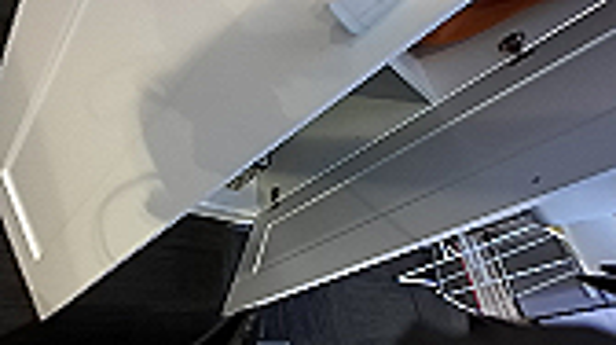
the spot at pixel x=262, y=174 depth value = 128.7 centimeters
measured distance the spot at pixel x=254, y=75 to the spot at pixel x=401, y=122 = 69.4 centimeters
viewer distance to the spot at pixel x=401, y=196 = 72.0 centimeters
Euclidean distance the spot at pixel x=493, y=159 to the spot at pixel x=460, y=130 = 13.4 centimeters
farther object (the spot at pixel x=460, y=130 | the spot at pixel x=493, y=159) = The spot at pixel x=460, y=130
the spot at pixel x=471, y=122–the spot at pixel x=401, y=196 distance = 21.3 centimeters
camera depth of the spot at pixel x=471, y=122 = 69.8 centimeters
